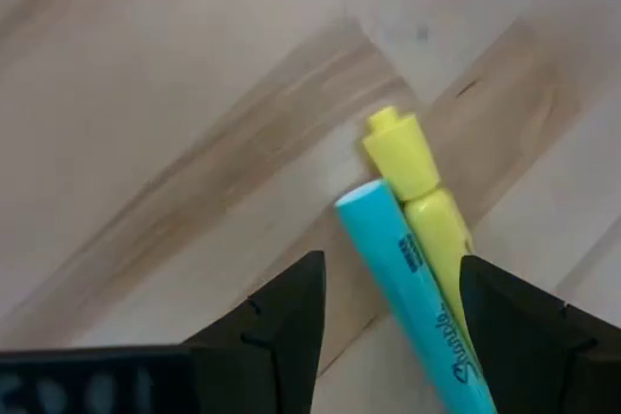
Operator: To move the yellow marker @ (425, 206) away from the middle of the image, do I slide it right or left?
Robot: right
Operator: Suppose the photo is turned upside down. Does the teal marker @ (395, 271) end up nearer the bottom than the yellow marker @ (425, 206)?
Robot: no
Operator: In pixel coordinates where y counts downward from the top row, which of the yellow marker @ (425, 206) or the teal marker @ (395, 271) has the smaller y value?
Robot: the yellow marker
